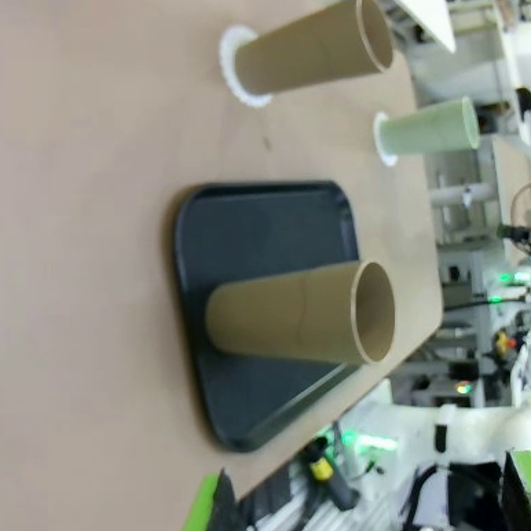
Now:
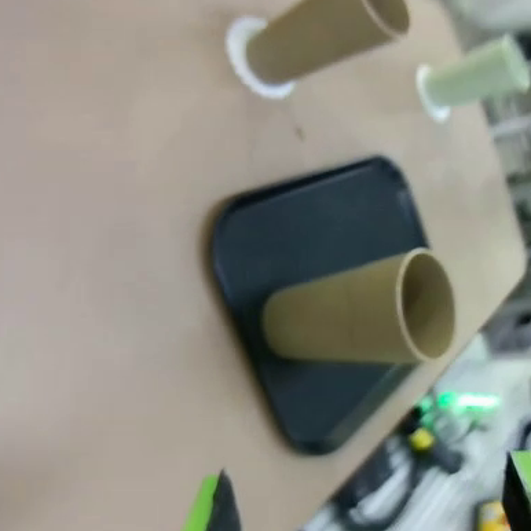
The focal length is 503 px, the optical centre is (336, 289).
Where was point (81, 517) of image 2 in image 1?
[2, 470]
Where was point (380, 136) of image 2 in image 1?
[335, 166]
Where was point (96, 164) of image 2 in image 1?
[86, 119]
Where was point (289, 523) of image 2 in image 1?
hidden
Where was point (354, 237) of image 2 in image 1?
[297, 253]
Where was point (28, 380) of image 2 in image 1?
out of view
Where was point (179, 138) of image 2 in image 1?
[163, 117]
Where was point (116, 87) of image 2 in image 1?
[119, 53]
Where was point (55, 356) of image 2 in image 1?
[8, 295]
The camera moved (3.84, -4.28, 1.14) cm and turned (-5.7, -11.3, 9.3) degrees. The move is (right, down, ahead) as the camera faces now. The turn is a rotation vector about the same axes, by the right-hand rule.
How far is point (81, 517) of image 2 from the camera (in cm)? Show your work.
Match in image 1: (2, 470)
Lens distortion: too large to triangulate
Depth: about 30.1 cm
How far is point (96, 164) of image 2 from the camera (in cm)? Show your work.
Match in image 1: (86, 119)
Lens distortion: too large to triangulate
Depth: about 34.6 cm
